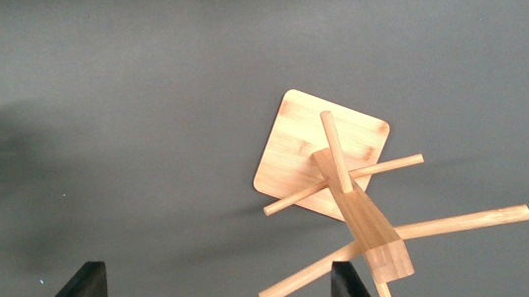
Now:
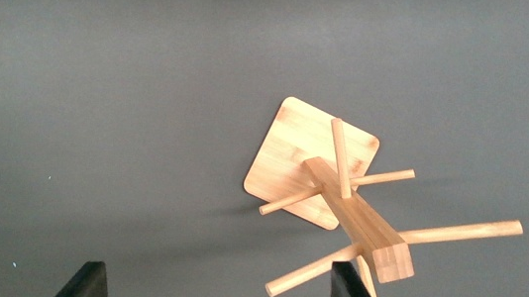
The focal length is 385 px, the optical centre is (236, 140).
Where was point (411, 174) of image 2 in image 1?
[420, 159]
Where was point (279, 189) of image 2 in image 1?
[290, 185]
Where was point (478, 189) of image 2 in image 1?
[503, 165]
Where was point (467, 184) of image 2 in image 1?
[489, 161]
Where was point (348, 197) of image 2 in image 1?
[349, 191]
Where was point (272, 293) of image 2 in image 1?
out of view
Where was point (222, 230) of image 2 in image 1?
[237, 231]
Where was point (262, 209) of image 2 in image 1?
[266, 209]
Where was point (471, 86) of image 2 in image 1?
[483, 57]
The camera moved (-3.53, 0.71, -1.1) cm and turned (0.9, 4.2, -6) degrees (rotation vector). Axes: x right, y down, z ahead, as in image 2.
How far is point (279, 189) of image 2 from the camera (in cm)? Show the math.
In image 1: (290, 185)
Lens distortion: small
With the camera's turn undone = (290, 185) rotated by (-0.9, -4.2, 6) degrees = (256, 195)
Shift in x = 256 − 279 = -23 px
Pixels from centre = 256 − 236 = 20 px
Depth = (focal length × move right − pixels from centre × move ahead) / shift = (385 × (-3.53) − 20 × (-1.1)) / (-23) = (-1359.05 − (-22)) / (-23) = -1337.05 / (-23) = 58.1 cm
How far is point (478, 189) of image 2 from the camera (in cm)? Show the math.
In image 1: (503, 165)
Lens distortion: small
With the camera's turn undone = (503, 165) rotated by (-0.9, -4.2, 6) degrees = (459, 195)
Shift in x = 459 − 478 = -19 px
Pixels from centre = 459 − 236 = 223 px
Depth = (focal length × move right − pixels from centre × move ahead) / shift = (385 × (-3.53) − 223 × (-1.1)) / (-19) = (-1359.05 − (-245.3)) / (-19) = -1113.75 / (-19) = 58.6 cm
